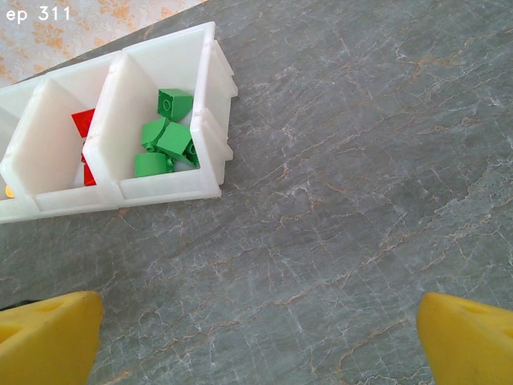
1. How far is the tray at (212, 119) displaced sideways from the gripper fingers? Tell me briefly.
About 44 mm to the left.
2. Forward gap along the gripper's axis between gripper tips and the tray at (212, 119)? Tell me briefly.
About 224 mm.
